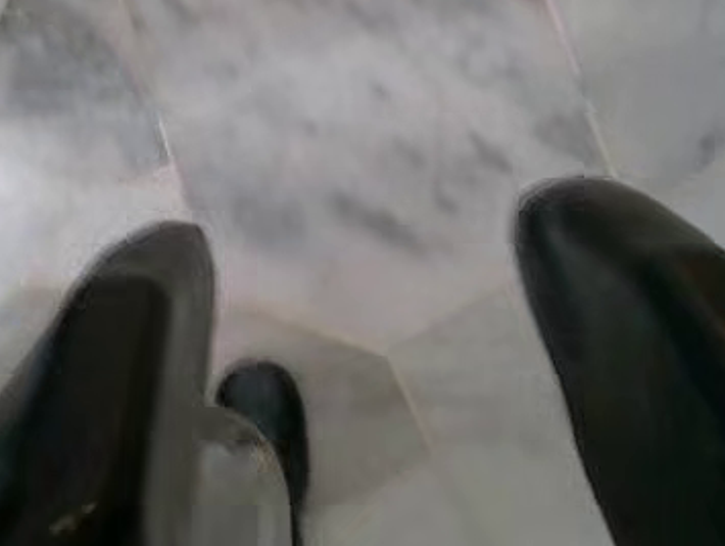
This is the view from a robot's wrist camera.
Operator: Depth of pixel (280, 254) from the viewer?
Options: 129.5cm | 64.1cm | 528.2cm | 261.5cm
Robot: 64.1cm
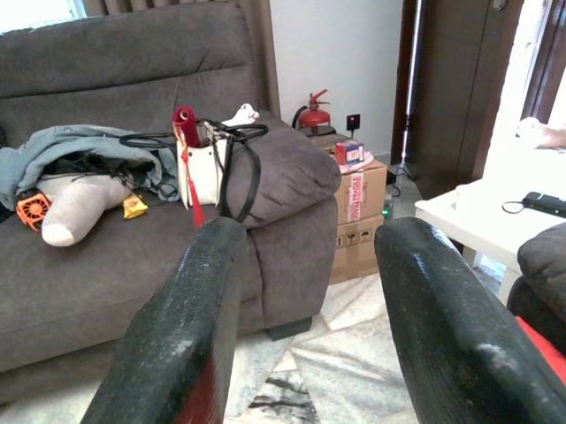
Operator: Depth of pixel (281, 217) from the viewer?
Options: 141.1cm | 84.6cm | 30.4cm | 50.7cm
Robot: 84.6cm
